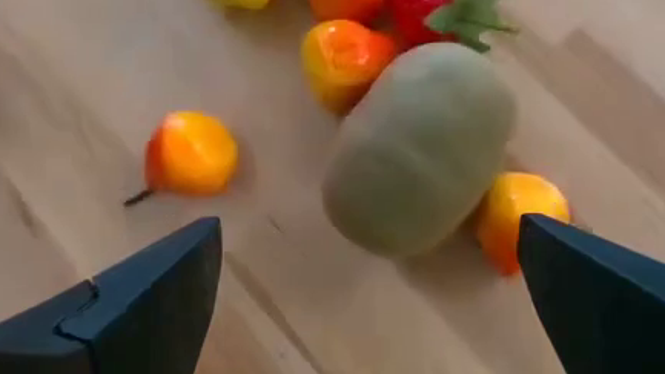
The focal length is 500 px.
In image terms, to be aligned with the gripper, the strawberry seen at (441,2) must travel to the left.
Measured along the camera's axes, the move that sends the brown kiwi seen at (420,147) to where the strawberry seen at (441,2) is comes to 1.1 centimeters right, 4.9 centimeters up and 1.9 centimeters forward.
